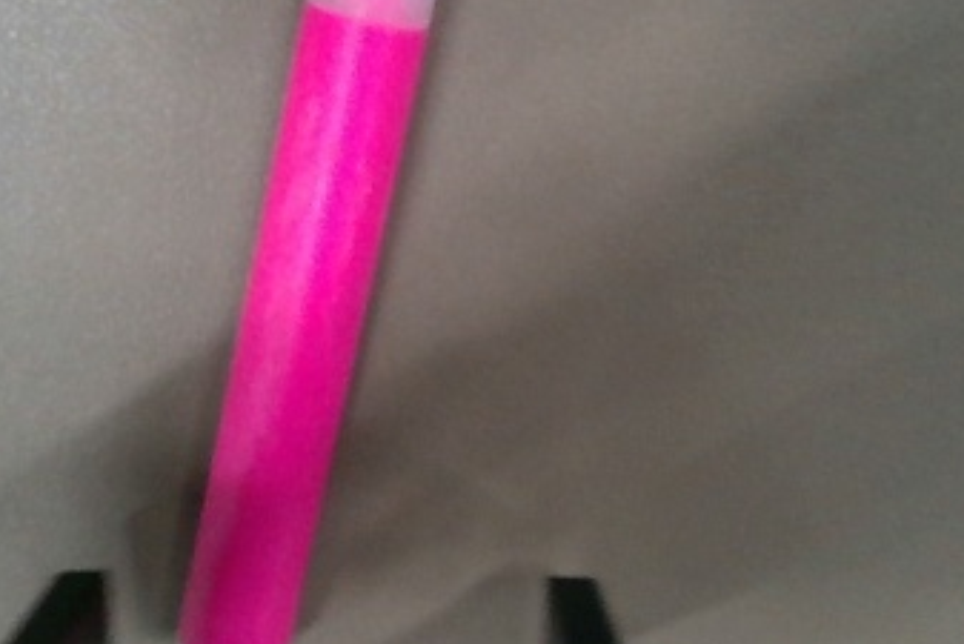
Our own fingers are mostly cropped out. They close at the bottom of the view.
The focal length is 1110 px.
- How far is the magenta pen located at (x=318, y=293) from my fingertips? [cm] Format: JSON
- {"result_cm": 5.7}
